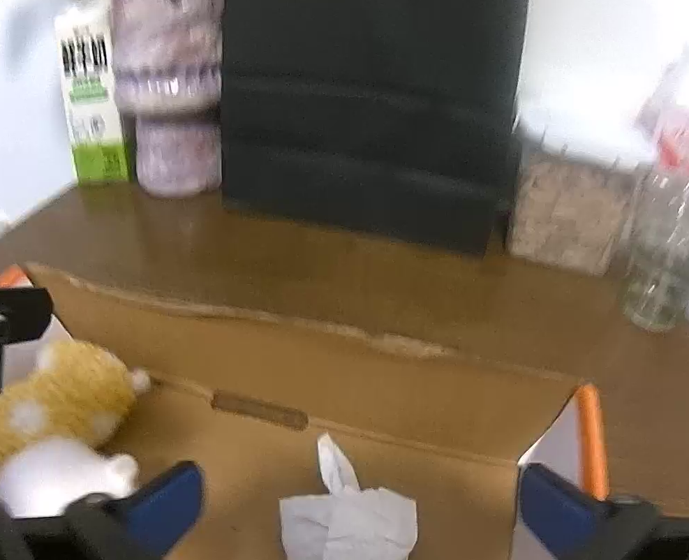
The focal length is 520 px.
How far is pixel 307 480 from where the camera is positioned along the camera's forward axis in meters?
0.249

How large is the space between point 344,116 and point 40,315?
320mm

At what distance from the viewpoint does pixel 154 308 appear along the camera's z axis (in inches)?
10.51

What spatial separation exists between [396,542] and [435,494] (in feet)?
0.168

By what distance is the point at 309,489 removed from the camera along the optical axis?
0.802ft

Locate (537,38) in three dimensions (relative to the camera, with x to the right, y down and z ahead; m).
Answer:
(0.176, -0.231, 0.427)

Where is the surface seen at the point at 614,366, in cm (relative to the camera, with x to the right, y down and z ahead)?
(19.2, 5.8, 33.0)

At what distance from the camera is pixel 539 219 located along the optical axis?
0.413 meters

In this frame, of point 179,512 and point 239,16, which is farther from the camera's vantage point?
point 239,16

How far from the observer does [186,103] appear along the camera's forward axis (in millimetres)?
458

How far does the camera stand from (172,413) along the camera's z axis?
0.282 metres

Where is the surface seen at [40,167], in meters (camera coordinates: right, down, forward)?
(-0.488, -0.195, 0.722)

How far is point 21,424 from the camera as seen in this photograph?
20.2 cm

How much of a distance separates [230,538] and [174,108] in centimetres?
38.8

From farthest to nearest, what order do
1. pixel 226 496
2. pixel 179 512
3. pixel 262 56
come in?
pixel 262 56 → pixel 226 496 → pixel 179 512

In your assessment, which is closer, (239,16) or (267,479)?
(267,479)

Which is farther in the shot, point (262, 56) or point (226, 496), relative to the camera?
point (262, 56)

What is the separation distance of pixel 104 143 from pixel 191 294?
0.275m

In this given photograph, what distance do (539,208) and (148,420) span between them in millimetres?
335

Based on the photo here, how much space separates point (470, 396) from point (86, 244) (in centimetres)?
37.8

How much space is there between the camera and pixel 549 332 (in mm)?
359

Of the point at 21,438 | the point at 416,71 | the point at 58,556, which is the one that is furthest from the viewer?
the point at 416,71

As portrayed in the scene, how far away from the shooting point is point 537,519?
0.367ft
